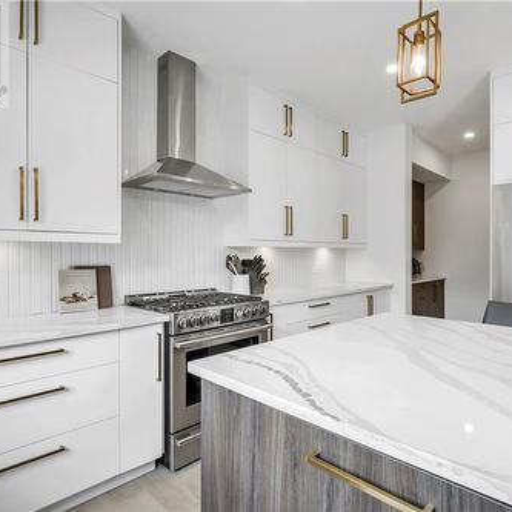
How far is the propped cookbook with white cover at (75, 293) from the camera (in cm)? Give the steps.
Edges: (77, 269), (77, 312)
True size ≈ 25.1 cm
Size in the image = 312 − 269 = 43 px
Focal length ≈ 370 px
Distance from the camera = focal length × true size ÷ size in the image = 370 × 25.1 ÷ 43 = 216.0 cm
